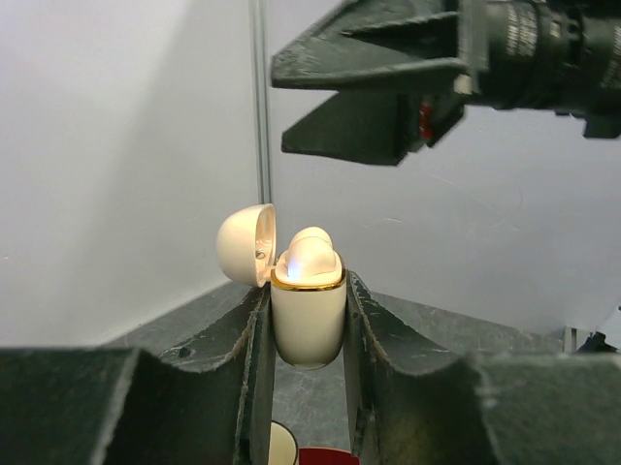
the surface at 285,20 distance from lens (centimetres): 87
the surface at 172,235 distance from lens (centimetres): 82
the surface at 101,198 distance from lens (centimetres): 68
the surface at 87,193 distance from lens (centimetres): 66
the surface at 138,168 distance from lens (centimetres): 73
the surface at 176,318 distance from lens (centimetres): 77
